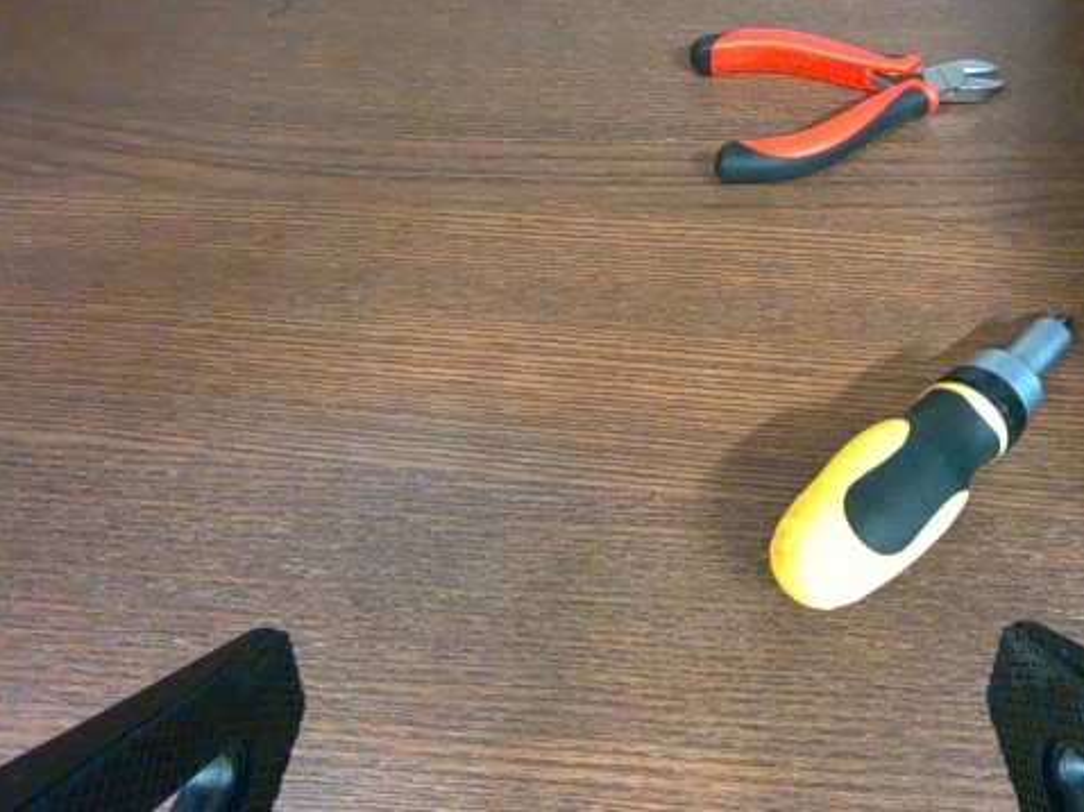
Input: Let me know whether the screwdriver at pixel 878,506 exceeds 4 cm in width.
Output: nope
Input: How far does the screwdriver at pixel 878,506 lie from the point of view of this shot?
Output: Its depth is about 16.3 cm.
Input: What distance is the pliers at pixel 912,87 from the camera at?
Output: It's roughly 25.2 cm from the lens.
